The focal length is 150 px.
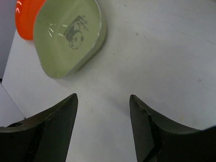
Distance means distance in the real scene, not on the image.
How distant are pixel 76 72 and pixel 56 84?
0.060 meters

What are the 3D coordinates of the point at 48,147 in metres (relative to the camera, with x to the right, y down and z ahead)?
(-0.032, 0.035, 0.080)

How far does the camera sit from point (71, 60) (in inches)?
10.67

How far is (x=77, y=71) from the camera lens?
0.262m

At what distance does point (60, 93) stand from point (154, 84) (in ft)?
0.587

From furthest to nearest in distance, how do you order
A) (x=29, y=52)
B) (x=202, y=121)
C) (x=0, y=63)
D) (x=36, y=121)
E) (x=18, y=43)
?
(x=0, y=63) → (x=18, y=43) → (x=29, y=52) → (x=202, y=121) → (x=36, y=121)

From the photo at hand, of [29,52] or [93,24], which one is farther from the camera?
[29,52]

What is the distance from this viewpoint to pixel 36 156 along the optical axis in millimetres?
67

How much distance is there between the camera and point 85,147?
245mm

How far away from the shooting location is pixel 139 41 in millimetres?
198

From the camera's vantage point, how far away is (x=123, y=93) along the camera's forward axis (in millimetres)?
209

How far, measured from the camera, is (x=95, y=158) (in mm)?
233

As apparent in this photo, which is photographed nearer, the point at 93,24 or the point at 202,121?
the point at 202,121

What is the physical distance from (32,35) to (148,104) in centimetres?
29.0

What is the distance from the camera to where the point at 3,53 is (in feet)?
1.472

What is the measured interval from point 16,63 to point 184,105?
1.337ft

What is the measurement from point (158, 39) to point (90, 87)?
0.123 m

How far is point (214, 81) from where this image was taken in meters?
0.149

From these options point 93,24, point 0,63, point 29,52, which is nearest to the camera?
point 93,24

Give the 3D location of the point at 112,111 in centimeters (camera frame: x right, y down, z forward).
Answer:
(0.6, 4.4, 21.8)

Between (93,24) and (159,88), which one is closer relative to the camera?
(159,88)

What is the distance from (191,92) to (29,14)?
1.214 feet

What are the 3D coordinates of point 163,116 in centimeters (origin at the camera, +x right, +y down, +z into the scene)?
(3.4, 2.2, 9.4)
